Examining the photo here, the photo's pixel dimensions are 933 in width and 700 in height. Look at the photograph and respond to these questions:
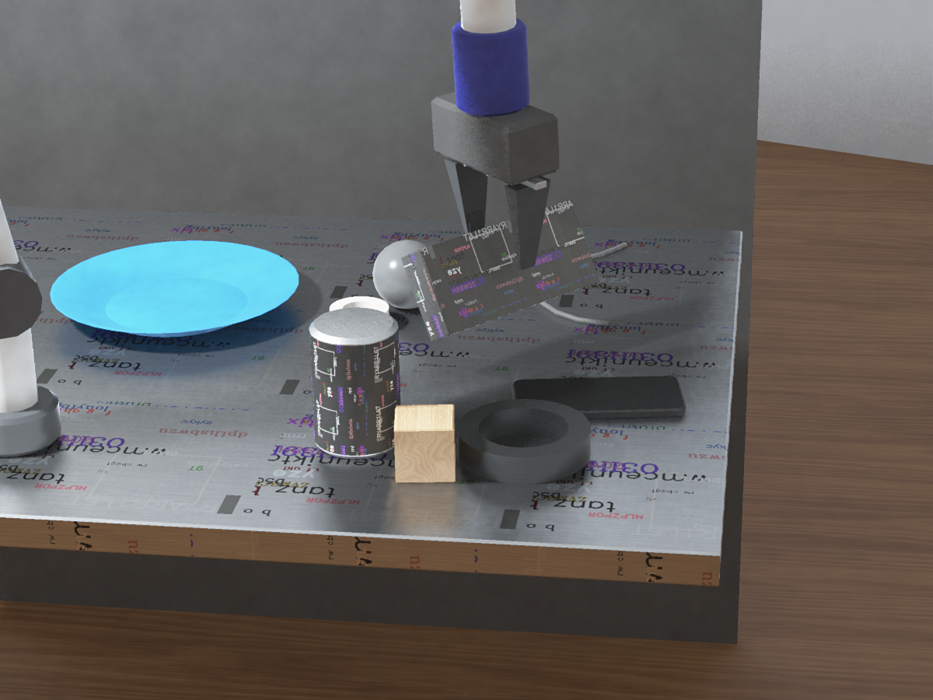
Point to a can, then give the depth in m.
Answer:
(354, 381), 1.775 m

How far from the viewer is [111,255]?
86.16 inches

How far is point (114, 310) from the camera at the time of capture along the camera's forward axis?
82.85 inches

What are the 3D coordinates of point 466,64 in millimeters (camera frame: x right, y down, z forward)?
(0, -246, 1863)

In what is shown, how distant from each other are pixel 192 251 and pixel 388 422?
0.485m

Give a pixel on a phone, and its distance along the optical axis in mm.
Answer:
(609, 395), 1896 mm

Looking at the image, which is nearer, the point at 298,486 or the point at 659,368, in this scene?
the point at 298,486

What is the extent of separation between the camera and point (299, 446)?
183.1cm

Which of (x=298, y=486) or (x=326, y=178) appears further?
(x=326, y=178)

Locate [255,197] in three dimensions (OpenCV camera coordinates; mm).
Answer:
(-252, -183, 2582)

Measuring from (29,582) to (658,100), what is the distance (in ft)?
3.485

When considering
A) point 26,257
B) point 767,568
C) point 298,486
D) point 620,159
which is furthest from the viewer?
point 767,568

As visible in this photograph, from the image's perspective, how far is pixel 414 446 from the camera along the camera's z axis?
68.99 inches

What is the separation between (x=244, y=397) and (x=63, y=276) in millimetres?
313

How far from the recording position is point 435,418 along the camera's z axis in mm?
1765

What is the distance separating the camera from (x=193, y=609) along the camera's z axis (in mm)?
2829

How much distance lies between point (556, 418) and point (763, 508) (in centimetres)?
129.9

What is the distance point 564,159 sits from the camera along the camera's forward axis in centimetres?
250.8

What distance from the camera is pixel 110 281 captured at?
2159 mm
